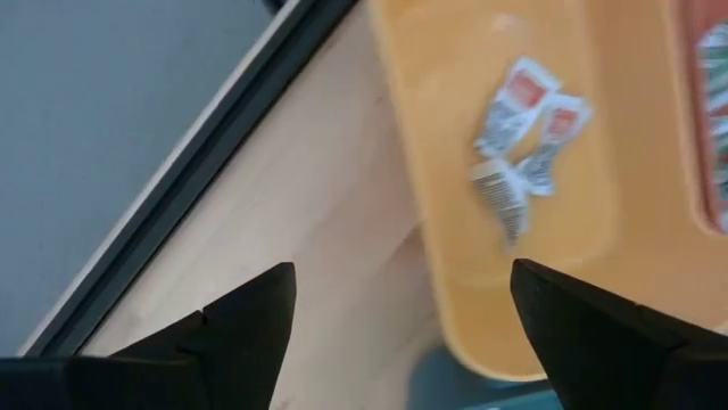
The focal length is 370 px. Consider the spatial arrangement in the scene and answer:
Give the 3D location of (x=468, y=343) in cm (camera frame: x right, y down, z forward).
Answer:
(4.6, 6.1, 16.5)

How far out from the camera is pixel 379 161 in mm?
223

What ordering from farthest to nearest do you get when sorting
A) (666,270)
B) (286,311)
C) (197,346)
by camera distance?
(666,270), (286,311), (197,346)

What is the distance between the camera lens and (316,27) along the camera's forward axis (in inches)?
8.03

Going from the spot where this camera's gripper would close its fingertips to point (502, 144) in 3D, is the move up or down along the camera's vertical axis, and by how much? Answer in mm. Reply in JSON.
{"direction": "up", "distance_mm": 58}

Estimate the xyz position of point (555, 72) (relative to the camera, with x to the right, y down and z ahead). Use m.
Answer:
(0.113, -0.081, 0.218)

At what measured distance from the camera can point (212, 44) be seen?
20.8 centimetres

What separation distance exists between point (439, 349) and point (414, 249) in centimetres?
6.8

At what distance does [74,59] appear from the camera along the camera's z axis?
0.213 meters

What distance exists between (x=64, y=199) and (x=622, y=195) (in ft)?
1.111

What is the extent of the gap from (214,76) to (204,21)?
3.3cm

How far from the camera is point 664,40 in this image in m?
0.179

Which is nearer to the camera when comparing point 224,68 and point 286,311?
point 286,311

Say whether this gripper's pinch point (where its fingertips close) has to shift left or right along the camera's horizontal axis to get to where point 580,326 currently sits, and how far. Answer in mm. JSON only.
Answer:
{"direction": "right", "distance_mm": 34}

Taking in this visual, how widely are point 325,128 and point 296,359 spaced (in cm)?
14.8

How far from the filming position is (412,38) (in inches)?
8.57

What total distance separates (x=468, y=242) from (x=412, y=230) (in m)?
0.036

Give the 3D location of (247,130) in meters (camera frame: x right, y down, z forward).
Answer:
(-0.068, -0.045, 0.210)

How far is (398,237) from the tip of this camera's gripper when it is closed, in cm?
11.9

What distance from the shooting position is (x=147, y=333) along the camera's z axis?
23.5 centimetres

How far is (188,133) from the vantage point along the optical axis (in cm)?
20.8

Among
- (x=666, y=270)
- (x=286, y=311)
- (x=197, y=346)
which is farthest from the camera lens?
(x=666, y=270)

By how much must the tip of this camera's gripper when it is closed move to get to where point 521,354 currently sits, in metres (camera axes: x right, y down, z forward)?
(0.062, 0.049, 0.061)

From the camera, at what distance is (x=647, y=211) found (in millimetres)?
206

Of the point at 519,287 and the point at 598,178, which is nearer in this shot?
the point at 519,287

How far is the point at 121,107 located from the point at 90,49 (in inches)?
1.45
